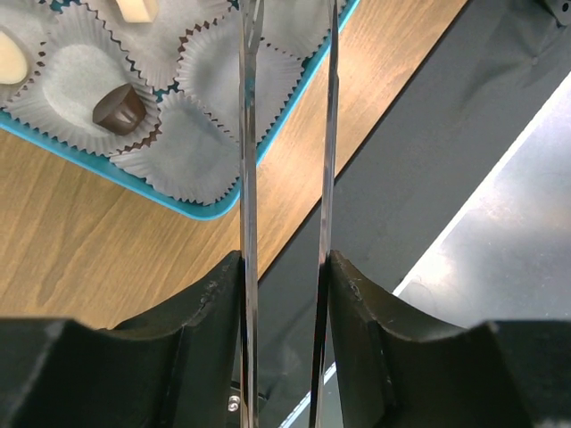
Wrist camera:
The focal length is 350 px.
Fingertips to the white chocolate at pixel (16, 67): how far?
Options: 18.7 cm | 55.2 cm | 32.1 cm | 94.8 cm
18.7 cm
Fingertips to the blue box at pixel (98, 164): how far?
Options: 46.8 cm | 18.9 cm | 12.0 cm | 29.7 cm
12.0 cm
